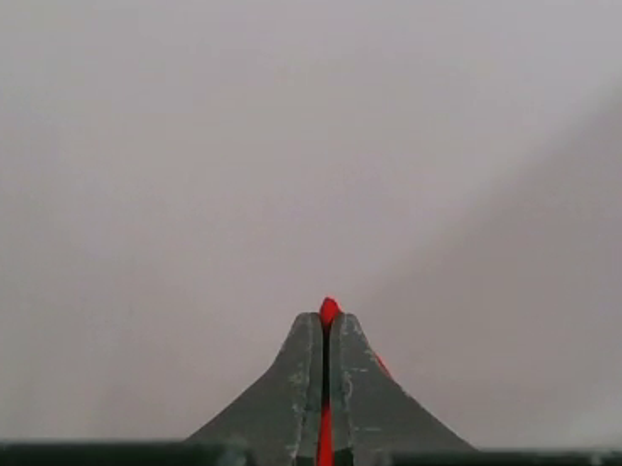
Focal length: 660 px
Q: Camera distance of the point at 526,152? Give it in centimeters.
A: ~42.2 centimeters
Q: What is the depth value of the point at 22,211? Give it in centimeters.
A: ~32.5 centimeters
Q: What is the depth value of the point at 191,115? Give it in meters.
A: ~0.323 meters
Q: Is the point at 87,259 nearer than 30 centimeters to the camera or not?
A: Nope
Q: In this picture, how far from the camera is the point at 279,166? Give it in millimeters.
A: ~361 millimeters
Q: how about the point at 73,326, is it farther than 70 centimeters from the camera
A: Nope
